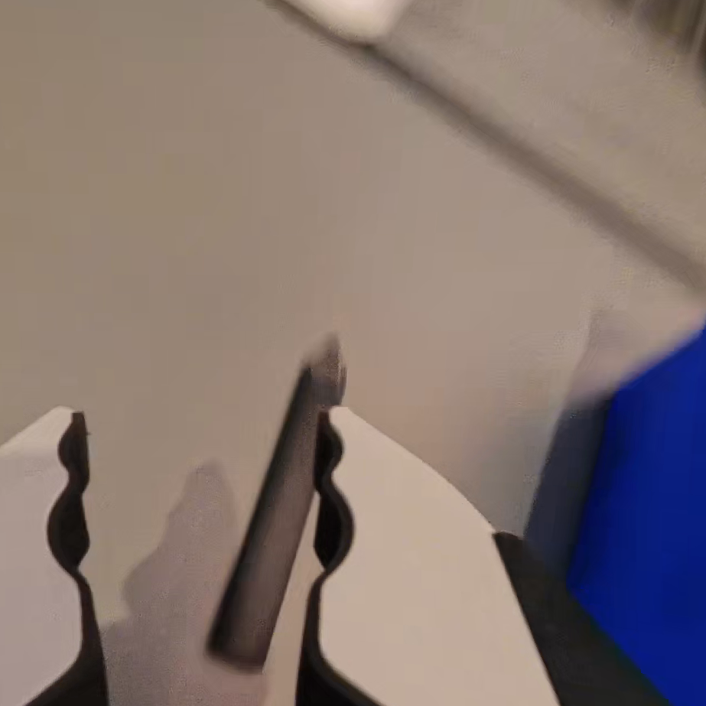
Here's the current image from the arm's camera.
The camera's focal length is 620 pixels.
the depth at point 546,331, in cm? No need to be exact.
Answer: Maybe 34 cm.
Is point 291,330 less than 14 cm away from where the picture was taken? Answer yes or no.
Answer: No.
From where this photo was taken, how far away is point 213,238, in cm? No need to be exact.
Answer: 27 cm or so.
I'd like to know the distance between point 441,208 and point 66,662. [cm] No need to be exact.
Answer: Around 31 cm.
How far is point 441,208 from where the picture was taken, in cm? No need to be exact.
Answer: Its depth is about 34 cm.
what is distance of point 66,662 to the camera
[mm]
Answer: That's 62 mm.
